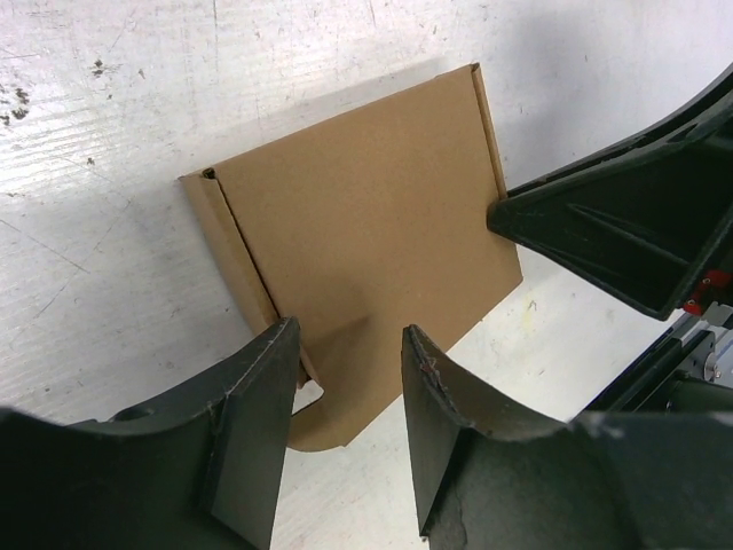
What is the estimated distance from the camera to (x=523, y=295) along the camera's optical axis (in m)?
0.274

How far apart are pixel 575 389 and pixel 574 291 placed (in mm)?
74

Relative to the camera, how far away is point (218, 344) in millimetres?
171

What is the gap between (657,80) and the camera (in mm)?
332

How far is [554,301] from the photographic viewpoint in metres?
0.293

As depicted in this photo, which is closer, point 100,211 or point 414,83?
point 100,211

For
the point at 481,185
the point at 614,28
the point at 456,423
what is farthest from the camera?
the point at 614,28

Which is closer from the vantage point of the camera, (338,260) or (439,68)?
(338,260)

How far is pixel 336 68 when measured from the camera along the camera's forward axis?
0.183 meters

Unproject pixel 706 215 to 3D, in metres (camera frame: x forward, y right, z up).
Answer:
(0.153, 0.117, 0.022)

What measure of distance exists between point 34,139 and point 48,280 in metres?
0.042

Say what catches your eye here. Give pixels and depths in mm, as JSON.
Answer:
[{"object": "box", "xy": [367, 218], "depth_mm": 166}]

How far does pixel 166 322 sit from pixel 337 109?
0.107 meters

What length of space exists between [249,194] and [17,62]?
7.3cm

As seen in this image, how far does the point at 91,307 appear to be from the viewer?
0.476 ft

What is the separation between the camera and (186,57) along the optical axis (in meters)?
0.151

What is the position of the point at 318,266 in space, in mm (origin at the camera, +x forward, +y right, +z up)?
(156, -16, 5)

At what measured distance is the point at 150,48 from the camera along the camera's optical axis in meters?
0.145
